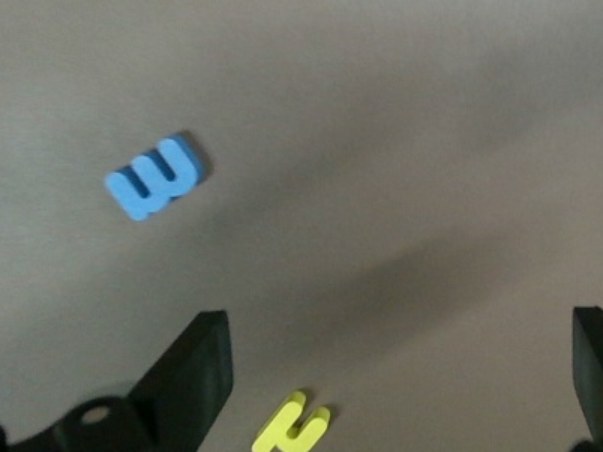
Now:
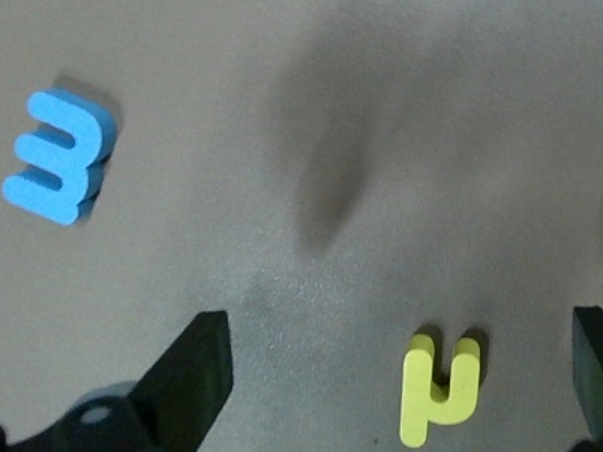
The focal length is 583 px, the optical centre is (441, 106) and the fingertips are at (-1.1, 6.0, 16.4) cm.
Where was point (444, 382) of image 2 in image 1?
[298, 426]
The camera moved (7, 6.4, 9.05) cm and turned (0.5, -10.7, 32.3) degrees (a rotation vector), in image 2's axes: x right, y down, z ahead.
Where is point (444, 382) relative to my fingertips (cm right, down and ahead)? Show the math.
In image 1: (298, 426)
Lens distortion: small
With the camera's turn undone = (298, 426) rotated by (-0.5, 10.7, -32.3) degrees = (597, 430)
Disparity in x = 597 - 444 = 153 px
Pixels from centre = 597 - 441 = 156 px
Depth = (focal length × move right - pixels from centre × move ahead) / disparity = (583 × 7 - 156 × 9.05) / 153 = (4081 - 1411.8) / 153 = 2669.2 / 153 = 17.4 cm
Right of the camera = (x - centre x) × depth / focal length = (444 - 441) × 17.4 / 583 = 0.1 cm
Down from the camera = (y - centre y) × depth / focal length = (382 - 106) × 17.4 / 583 = 8.2 cm
Offset = (right, down, depth) - fingertips = (0.1, 8.2, 17.4) - (-1.1, 6.0, 16.4) = (1.2, 2.2, 1.0) cm
Between the fingers? no
